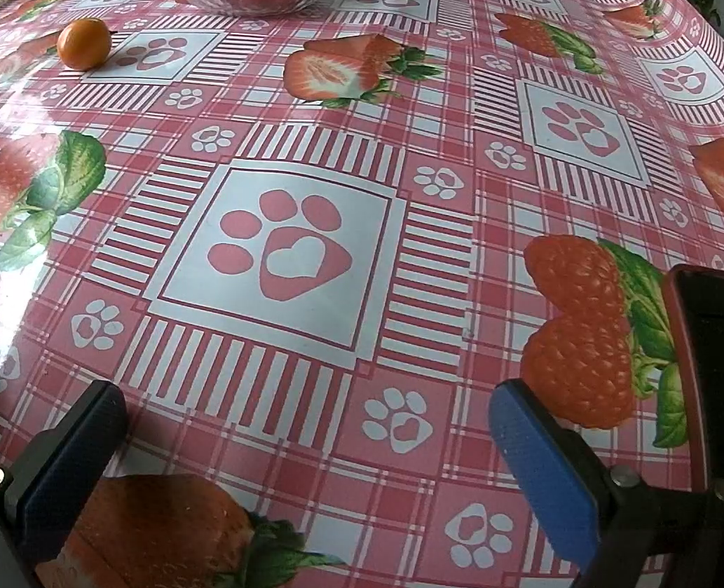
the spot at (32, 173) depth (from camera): 0.149 meters
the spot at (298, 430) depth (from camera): 0.109 meters
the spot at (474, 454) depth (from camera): 0.110 meters
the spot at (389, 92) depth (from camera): 0.193 meters
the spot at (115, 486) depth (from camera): 0.093 meters
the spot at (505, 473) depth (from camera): 0.108 meters
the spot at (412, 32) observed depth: 0.235 meters
